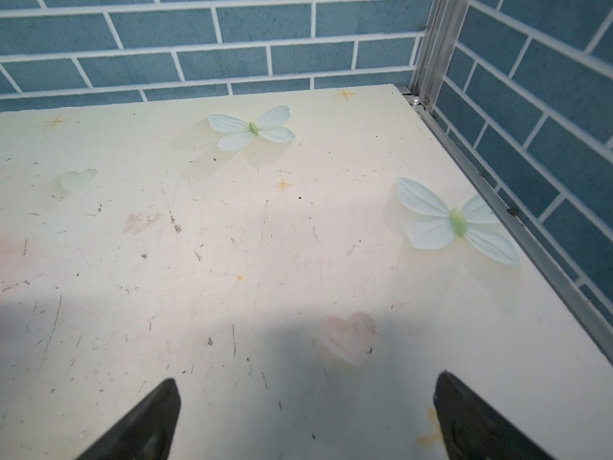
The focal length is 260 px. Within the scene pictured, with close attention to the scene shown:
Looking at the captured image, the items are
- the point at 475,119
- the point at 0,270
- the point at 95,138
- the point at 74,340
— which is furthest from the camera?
the point at 475,119

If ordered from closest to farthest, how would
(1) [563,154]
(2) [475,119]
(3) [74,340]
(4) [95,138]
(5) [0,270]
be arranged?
(3) [74,340] → (5) [0,270] → (1) [563,154] → (4) [95,138] → (2) [475,119]

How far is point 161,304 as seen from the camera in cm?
17.7

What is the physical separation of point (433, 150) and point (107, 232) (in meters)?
0.33

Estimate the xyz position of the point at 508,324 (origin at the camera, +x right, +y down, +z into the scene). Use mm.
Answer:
(136, 60, 174)

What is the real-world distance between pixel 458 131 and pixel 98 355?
451 millimetres

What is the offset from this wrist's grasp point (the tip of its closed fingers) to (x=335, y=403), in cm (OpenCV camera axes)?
(1.9, 3.8, 5.1)

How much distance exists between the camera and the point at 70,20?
30.4 centimetres

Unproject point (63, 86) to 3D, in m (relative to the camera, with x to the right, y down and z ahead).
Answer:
(-0.328, -0.181, 0.350)

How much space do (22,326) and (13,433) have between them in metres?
0.06

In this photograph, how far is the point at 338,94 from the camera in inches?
14.48

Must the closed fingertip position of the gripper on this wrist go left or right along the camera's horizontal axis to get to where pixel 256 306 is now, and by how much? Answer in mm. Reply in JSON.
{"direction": "left", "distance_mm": 32}

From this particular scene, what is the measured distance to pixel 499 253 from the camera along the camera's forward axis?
0.21 m

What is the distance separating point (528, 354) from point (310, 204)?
0.596 feet

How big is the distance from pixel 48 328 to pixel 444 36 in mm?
504

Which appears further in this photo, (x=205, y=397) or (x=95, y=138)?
(x=95, y=138)

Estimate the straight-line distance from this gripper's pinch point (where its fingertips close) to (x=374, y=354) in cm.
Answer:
8.3

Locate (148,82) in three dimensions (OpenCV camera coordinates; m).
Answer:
(-0.216, -0.188, 0.357)

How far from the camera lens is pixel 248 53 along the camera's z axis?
35.3 centimetres

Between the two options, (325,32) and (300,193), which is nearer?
(300,193)

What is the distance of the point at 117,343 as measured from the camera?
16.1 cm

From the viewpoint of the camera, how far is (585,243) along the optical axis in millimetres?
235

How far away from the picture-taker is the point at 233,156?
28.1 centimetres

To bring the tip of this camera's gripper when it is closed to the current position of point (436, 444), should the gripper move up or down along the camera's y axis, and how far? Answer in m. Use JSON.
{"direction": "down", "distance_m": 0.051}

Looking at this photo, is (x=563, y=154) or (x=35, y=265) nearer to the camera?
(x=35, y=265)

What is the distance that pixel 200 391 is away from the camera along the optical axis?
0.477 ft

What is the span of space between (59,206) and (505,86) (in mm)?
466
